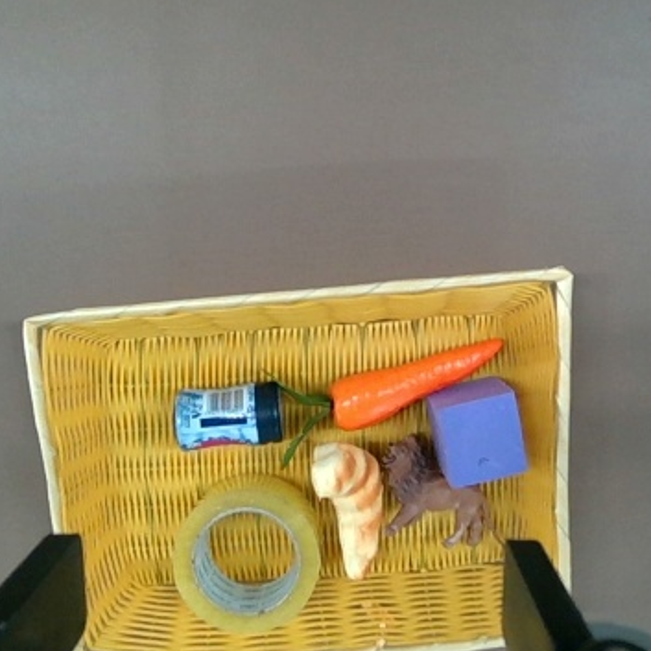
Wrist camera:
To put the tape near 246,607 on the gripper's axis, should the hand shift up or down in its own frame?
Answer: down
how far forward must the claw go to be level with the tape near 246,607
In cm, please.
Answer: ~36.1 cm
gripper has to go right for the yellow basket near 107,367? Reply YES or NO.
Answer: NO
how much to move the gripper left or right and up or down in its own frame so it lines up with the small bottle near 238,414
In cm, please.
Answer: left: 6.6 cm; down: 7.0 cm
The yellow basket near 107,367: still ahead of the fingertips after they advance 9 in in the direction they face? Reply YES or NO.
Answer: YES
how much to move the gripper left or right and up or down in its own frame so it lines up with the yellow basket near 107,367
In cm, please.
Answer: left: 17.5 cm; down: 4.3 cm
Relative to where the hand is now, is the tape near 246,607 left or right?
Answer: left
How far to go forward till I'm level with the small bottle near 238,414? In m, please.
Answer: ~0.361 m
